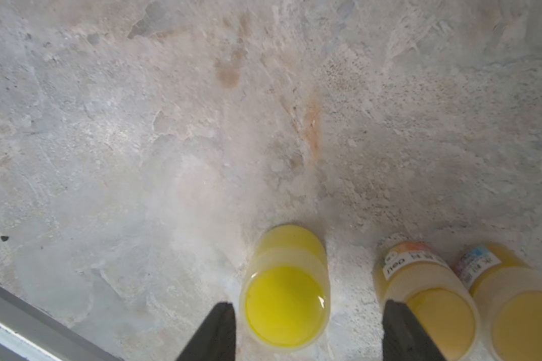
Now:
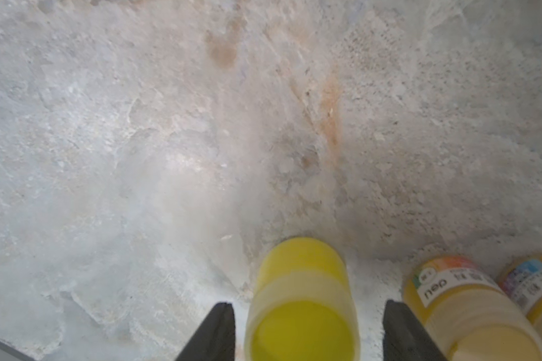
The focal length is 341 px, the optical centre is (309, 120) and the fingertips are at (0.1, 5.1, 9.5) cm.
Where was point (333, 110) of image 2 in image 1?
[315, 121]
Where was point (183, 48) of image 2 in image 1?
[197, 71]
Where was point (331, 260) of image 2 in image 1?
[313, 245]
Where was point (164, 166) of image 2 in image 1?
[179, 165]
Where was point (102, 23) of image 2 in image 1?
[135, 52]
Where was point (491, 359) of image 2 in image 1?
[434, 315]
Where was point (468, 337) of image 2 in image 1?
[415, 298]
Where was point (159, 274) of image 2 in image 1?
[172, 255]
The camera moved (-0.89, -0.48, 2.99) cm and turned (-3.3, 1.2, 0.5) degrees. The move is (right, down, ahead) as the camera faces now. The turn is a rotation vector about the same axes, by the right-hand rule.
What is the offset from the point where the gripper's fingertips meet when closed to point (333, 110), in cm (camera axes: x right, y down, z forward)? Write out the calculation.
In image 1: (315, 121)
Lens distortion: small
Corrected for the turn = (315, 121) rotated by (3.3, -1.2, -0.5) degrees = (308, 101)
Parallax in x = 308 - 333 = -25 px
Pixels from centre = 308 - 309 = -1 px
Depth = (focal length · move right - pixels from centre · move ahead) / parallax = (341 · (-0.89) - (-1) · 2.99) / (-25) = (-303.49 - (-2.99)) / (-25) = -300.5 / (-25) = 12.0 cm
Right of the camera = (x - centre x) · depth / focal length = (333 - 309) · 12.0 / 341 = 0.8 cm
Down from the camera = (y - centre y) · depth / focal length = (110 - 120) · 12.0 / 341 = -0.4 cm
From the fingertips = (right, down, depth) - fingertips = (0.8, -0.4, 12.0) - (0.1, 5.1, 9.5) = (0.7, -5.5, 2.5) cm
Between the fingers? no
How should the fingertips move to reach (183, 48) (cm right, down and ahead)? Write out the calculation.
In image 1: (197, 71)
Lens distortion: small
Corrected for the turn = (197, 71) rotated by (3.3, -1.2, -0.5) degrees = (187, 51)
Parallax in x = 187 - 183 = 4 px, too small to triangulate
Depth by eye ≈ 11.5 cm
Right of the camera = (x - centre x) · depth / focal length = (183 - 309) · 11.5 / 341 = -4.2 cm
Down from the camera = (y - centre y) · depth / focal length = (48 - 120) · 11.5 / 341 = -2.4 cm
From the fingertips = (right, down, depth) - fingertips = (-4.2, -2.4, 11.5) - (0.1, 5.1, 9.5) = (-4.3, -7.5, 2.0) cm
Between the fingers? no
